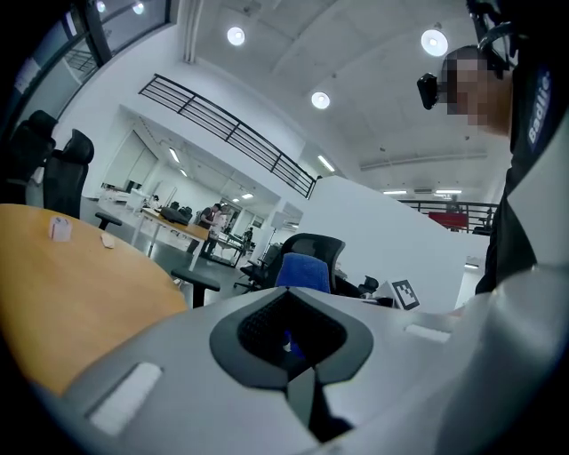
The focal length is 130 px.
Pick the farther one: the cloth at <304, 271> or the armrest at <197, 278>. the armrest
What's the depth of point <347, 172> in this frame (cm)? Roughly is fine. roughly 554cm
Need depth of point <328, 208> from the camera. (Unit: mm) roughly 3637mm
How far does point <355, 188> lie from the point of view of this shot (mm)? roughly 3149mm
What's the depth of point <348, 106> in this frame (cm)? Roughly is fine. roughly 340cm
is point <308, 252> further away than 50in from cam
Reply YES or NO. NO
